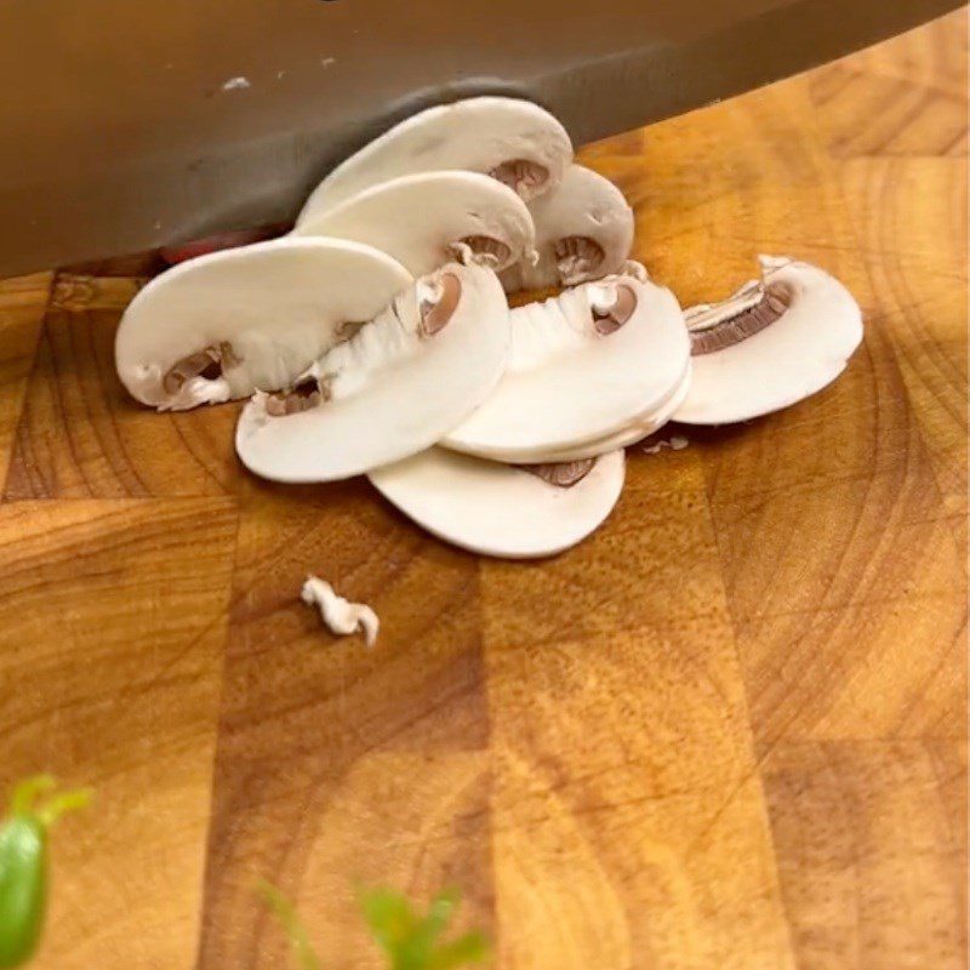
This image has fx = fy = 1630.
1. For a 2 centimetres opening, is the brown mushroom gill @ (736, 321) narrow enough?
Yes
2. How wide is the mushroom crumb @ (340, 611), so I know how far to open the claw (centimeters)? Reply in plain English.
The mushroom crumb @ (340, 611): about 0.5 centimetres.
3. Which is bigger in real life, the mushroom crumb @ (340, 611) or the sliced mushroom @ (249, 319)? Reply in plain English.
The sliced mushroom is the larger one.
